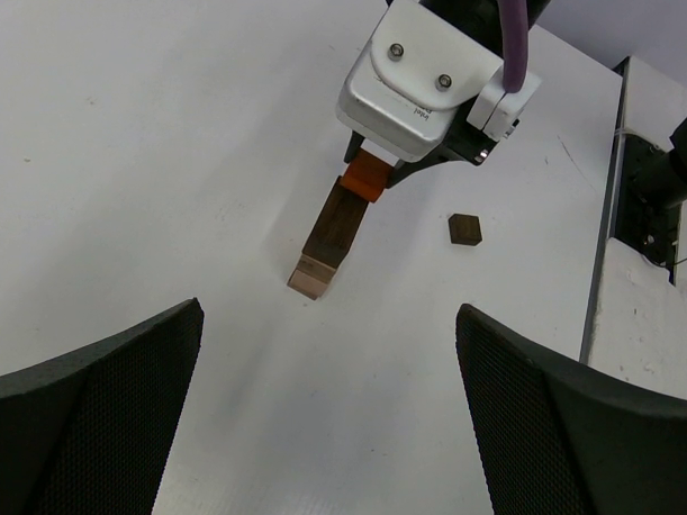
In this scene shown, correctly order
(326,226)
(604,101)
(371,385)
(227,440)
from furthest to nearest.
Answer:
(604,101) → (371,385) → (227,440) → (326,226)

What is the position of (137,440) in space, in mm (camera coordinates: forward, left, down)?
(105, 49, 44)

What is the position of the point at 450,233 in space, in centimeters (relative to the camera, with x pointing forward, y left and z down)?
(47.5, -11.5, -2.6)

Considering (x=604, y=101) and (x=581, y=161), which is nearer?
(x=581, y=161)

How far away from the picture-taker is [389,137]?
16.6 cm

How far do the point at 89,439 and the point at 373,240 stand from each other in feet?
1.221

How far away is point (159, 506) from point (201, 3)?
1.677 ft

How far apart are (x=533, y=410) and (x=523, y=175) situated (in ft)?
1.680

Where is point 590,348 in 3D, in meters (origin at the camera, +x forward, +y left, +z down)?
(0.466, -0.264, 0.097)

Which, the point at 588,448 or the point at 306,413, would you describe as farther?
the point at 306,413

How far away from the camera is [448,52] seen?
156 mm

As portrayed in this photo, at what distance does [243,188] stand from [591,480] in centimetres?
39.8

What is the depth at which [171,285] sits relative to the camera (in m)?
0.370

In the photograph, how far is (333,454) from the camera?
1.158ft

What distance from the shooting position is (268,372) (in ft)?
1.196

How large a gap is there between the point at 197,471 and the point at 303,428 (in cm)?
8.4

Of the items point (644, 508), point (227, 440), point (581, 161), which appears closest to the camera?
point (644, 508)

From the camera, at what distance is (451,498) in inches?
14.38

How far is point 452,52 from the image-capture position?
0.511 ft

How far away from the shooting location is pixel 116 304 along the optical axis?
0.352 meters

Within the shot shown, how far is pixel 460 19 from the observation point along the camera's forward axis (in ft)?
0.676

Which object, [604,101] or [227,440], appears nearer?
[227,440]

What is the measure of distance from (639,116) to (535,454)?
0.746 m
